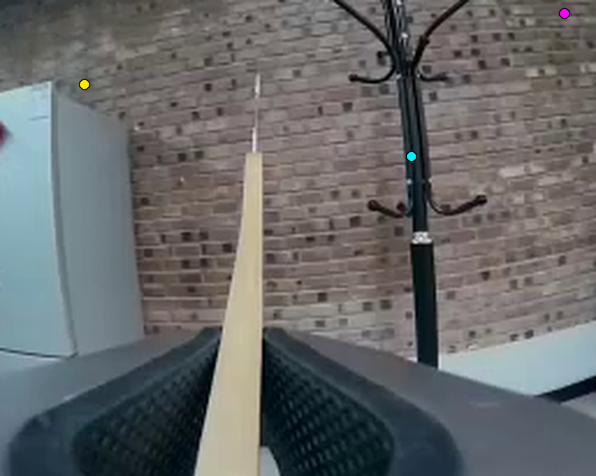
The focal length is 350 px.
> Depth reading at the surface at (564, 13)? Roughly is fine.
Close to 1297 millimeters.
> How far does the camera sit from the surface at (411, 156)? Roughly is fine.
It's 758 millimeters away.
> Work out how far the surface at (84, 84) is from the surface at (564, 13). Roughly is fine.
Approximately 2402 millimeters.
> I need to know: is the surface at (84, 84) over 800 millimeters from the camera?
yep
